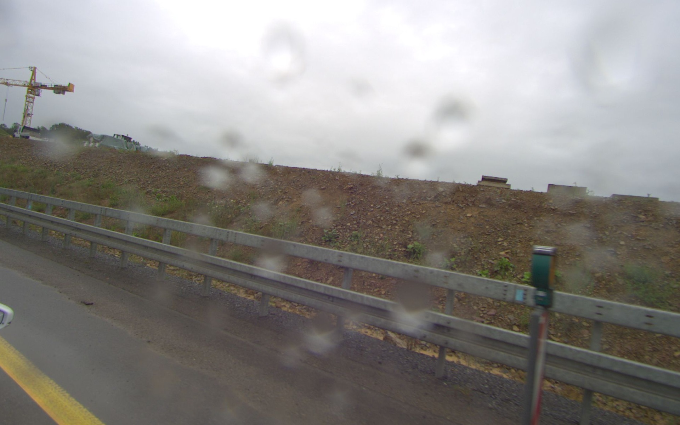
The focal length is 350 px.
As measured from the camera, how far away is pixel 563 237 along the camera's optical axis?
9.67 meters

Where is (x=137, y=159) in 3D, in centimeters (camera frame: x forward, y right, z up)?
(2467, -1436, 427)

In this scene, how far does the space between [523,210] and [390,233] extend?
4284 millimetres

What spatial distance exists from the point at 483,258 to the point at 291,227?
21.1 ft

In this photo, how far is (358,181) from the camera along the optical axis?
15.3 m

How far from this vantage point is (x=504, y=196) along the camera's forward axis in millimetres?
12091

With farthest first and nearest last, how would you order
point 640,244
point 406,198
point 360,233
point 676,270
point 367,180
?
1. point 367,180
2. point 406,198
3. point 360,233
4. point 640,244
5. point 676,270

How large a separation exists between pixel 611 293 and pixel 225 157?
19281mm

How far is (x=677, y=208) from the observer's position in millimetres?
9834

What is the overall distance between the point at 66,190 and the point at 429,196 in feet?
67.7

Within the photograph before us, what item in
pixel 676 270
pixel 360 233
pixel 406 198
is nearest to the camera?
pixel 676 270

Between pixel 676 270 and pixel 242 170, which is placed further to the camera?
pixel 242 170

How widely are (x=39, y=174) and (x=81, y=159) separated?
3.00 meters

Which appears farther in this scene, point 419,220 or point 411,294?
point 419,220

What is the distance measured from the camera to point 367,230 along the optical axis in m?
11.9

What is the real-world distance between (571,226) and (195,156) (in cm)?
2161

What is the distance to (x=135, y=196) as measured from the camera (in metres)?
17.6

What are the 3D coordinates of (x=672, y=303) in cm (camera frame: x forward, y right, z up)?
(721, 682, -161)

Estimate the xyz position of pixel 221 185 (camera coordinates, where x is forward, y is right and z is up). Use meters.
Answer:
(17.65, -6.05, 1.76)

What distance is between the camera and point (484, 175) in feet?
45.6

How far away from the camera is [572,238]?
9581 mm

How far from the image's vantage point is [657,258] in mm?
8408
